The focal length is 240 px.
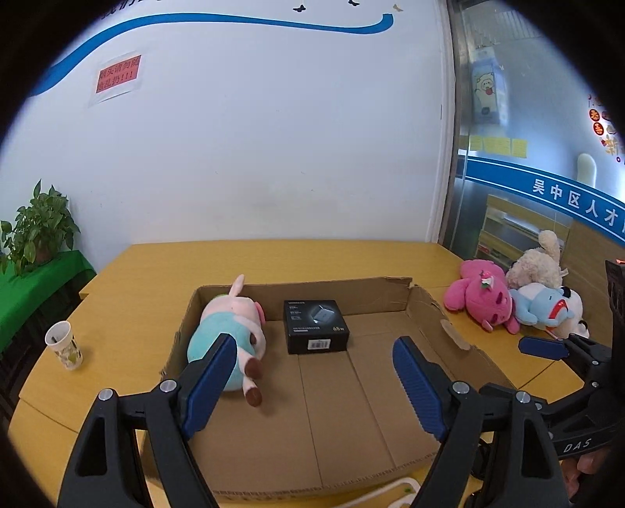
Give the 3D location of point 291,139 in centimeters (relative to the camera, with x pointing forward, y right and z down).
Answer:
(74.1, -7.9, -45.3)

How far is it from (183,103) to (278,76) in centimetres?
34.9

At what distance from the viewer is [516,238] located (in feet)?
2.120

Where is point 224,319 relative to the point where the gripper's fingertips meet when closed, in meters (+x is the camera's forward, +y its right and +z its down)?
(0.164, -0.116, 0.028)

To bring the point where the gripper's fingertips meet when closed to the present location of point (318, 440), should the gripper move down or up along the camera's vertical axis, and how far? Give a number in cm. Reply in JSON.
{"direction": "down", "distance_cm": 17.2}

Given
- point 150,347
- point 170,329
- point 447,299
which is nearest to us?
point 150,347

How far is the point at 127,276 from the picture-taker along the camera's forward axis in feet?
1.799

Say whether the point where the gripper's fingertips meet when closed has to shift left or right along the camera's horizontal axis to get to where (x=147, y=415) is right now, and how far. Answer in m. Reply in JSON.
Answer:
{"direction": "left", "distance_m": 0.054}

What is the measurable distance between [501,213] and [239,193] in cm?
99.7

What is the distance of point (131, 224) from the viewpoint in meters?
0.742

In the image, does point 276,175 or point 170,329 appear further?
point 276,175

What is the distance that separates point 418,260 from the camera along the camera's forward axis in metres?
0.803

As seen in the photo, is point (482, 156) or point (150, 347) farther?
point (482, 156)

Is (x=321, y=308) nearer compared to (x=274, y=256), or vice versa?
(x=321, y=308)

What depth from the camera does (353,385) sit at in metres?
0.324

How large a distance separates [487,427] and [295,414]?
269 millimetres

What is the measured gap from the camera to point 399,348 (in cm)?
10.7

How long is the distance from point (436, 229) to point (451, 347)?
2.637ft

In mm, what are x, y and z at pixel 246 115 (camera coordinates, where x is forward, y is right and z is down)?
(672, -230, -527)

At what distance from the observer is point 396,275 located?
682 millimetres

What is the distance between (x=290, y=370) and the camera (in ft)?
1.124

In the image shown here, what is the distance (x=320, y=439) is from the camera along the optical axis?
0.242 metres

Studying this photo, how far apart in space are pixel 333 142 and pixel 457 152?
0.573m

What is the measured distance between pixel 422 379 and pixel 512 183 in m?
0.952

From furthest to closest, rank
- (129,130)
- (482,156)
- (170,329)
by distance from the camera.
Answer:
(482,156) → (129,130) → (170,329)

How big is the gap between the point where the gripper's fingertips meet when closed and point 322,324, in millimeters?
261

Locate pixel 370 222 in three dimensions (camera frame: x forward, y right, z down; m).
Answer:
(0.937, 0.225, -0.194)
